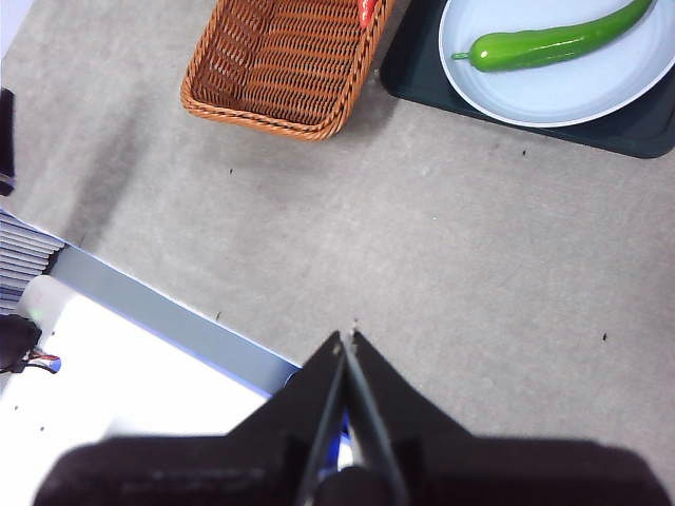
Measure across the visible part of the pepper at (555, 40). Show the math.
Real size ≈ 2.8 cm
Endpoints: (552, 27), (560, 61)
Size in pixels = √((560 − 552)² + (61 − 27)²) = 35 px
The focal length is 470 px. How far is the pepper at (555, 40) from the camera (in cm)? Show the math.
Distance from the camera = focal length × real size / size in pixels = 470 × 2.8 / 35 = 37.6 cm
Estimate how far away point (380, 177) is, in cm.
45.8
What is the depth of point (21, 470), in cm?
52.3
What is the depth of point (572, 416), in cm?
35.6
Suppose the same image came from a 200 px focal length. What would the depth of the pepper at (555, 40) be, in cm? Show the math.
Distance from the camera = focal length × real size / size in pixels = 200 × 2.8 / 35 = 16.0 cm
